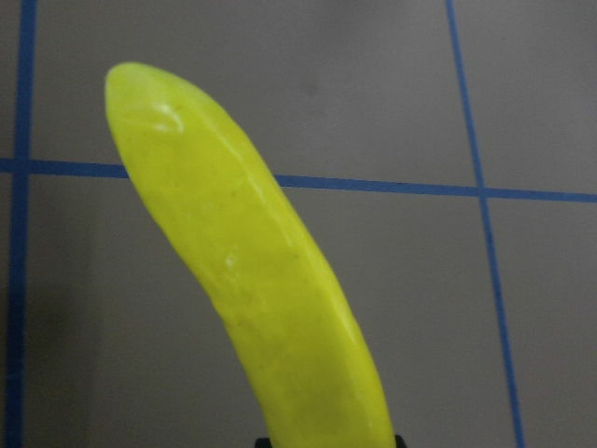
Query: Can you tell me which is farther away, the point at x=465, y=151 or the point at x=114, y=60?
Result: I'd go with the point at x=465, y=151.
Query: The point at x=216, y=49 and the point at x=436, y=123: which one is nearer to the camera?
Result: Going with the point at x=216, y=49.
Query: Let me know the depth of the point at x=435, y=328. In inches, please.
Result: It's 15.4 inches away.
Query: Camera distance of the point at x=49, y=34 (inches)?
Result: Around 12.6 inches.
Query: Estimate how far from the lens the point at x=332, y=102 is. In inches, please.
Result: Looks like 15.7 inches.
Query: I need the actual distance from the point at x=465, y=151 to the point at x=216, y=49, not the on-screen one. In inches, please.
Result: About 10.3 inches, straight-line.
